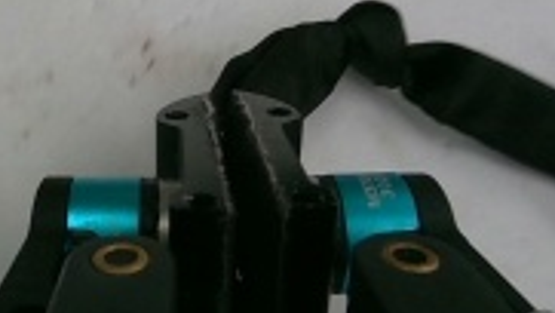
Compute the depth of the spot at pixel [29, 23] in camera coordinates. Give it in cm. 13.1
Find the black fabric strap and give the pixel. [544, 130]
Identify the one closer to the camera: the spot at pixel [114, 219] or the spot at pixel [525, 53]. spot at pixel [114, 219]
